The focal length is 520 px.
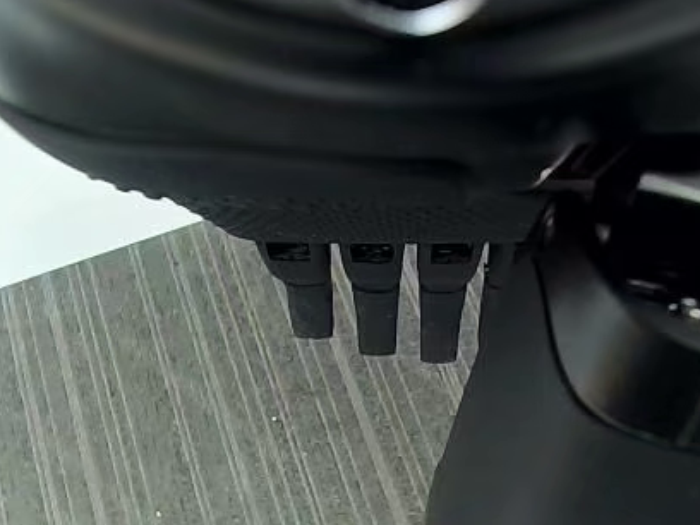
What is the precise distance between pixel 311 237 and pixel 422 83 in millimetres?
41

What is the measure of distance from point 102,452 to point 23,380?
0.14 metres

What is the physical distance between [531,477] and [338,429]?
0.58 m

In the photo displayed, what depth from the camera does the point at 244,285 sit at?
69.3cm

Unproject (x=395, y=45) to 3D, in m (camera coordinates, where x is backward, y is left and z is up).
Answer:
(-0.052, -0.005, 0.020)

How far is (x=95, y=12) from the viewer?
54mm

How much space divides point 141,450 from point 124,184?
63.4 cm

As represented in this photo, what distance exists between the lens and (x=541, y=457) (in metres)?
0.06

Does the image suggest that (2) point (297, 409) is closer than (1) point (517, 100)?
No

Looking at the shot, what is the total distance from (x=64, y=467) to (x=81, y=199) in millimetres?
306

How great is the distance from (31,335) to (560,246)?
2.510 feet

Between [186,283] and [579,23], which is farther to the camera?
[186,283]

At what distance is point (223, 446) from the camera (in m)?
0.61

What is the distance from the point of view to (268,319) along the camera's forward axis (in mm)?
671

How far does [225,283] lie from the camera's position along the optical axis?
0.70 metres

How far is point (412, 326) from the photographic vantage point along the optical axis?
64.7 centimetres

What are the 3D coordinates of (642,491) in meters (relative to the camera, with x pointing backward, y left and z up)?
(-0.054, -0.033, -0.026)

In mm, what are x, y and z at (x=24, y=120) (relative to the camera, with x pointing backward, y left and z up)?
(-66, 36, 15)

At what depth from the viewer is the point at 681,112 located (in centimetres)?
5.2

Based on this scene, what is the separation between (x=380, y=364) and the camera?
634mm

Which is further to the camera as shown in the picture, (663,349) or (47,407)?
(47,407)
